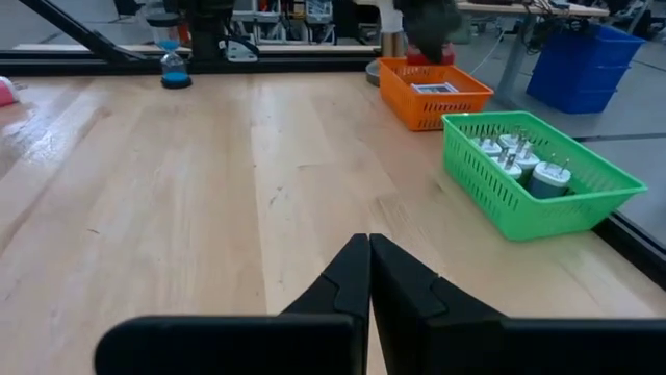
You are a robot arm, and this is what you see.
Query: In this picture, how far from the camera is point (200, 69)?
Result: 22.7 in.
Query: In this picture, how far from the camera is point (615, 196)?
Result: 10.5 in.
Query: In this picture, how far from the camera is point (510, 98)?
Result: 117.5 in.
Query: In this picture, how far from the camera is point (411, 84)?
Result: 19.7 in.
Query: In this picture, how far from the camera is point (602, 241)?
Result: 11.8 in.
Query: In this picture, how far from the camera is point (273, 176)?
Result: 13.9 in.
